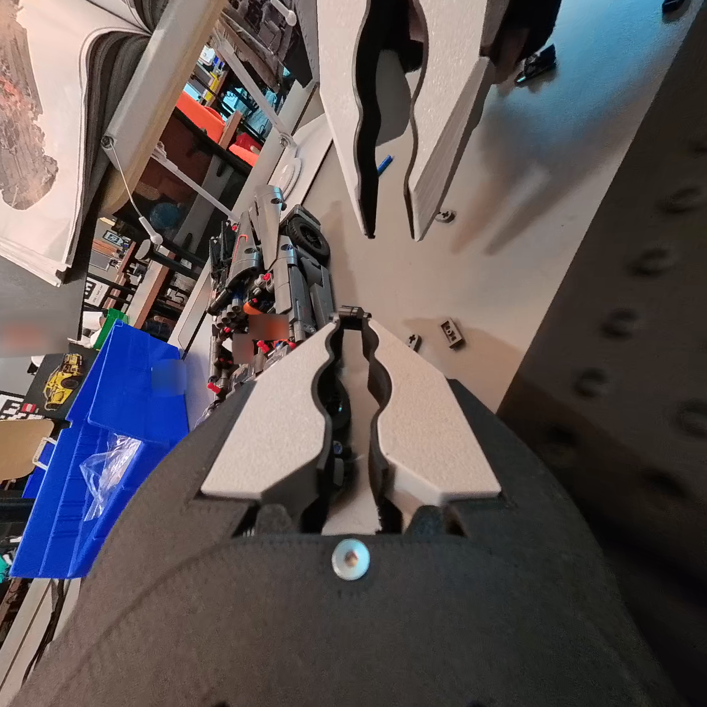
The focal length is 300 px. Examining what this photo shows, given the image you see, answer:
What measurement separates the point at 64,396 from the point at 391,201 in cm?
204.6

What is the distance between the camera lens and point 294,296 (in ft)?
0.68

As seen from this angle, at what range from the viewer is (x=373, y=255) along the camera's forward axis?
0.23m

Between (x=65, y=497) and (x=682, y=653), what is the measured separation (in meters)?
0.60

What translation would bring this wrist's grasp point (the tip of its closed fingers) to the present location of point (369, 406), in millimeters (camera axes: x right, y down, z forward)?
(10, 49, 33)

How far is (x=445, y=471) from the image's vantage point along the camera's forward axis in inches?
2.65

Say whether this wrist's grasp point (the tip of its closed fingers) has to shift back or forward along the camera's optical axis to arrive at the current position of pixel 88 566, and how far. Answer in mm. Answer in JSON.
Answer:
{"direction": "forward", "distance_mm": 197}

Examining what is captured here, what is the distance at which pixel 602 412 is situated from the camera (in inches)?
3.60

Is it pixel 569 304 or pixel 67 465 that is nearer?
pixel 569 304

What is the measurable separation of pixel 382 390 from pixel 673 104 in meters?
0.15

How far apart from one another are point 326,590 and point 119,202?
398mm

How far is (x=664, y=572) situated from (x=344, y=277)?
23.0 cm

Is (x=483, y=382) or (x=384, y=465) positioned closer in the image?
(x=384, y=465)

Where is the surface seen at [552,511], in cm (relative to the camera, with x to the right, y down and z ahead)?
(4.0, 3.2, 6.0)

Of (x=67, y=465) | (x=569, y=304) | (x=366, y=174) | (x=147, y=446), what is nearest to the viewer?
(x=569, y=304)

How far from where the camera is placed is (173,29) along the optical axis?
27.8cm

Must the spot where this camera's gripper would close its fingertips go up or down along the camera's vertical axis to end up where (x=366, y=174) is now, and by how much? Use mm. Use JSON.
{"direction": "up", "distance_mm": 69}

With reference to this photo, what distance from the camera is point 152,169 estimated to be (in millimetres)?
1064

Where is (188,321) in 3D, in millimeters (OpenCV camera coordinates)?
(-319, -62, 573)

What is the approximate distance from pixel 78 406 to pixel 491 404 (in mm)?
677

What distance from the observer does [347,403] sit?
0.19 m

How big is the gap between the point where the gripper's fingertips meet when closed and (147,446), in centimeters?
30.1

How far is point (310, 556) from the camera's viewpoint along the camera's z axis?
4.9cm

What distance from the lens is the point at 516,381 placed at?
0.11m

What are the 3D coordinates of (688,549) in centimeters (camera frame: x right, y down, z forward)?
(8.1, 4.8, 7.2)

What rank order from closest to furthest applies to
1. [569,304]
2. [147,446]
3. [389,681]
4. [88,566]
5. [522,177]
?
1. [389,681]
2. [569,304]
3. [522,177]
4. [147,446]
5. [88,566]

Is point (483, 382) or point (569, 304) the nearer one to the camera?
point (569, 304)
